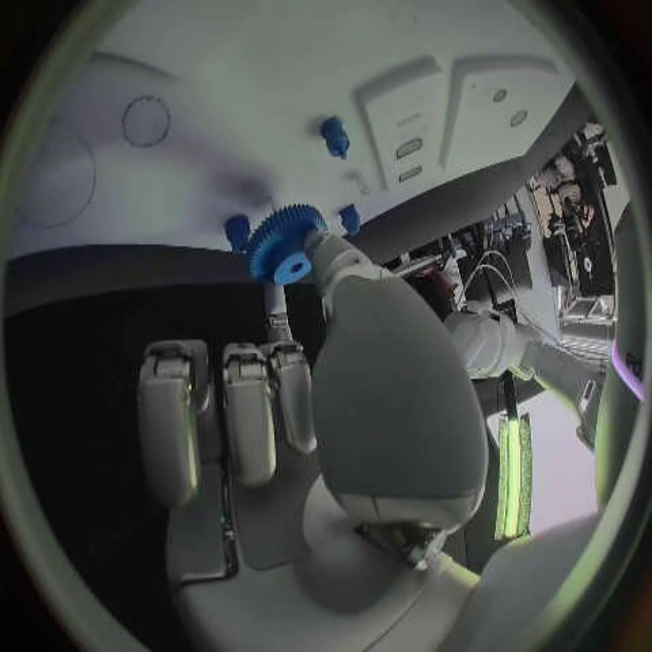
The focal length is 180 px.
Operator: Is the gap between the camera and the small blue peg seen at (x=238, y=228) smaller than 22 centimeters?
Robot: Yes
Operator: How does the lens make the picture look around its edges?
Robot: Curved and darkened, like a fisheye view
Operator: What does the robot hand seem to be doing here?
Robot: It seems to be gripping a blue toothed gear, perhaps to pick it up or place it.
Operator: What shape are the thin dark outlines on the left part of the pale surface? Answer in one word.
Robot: Circular
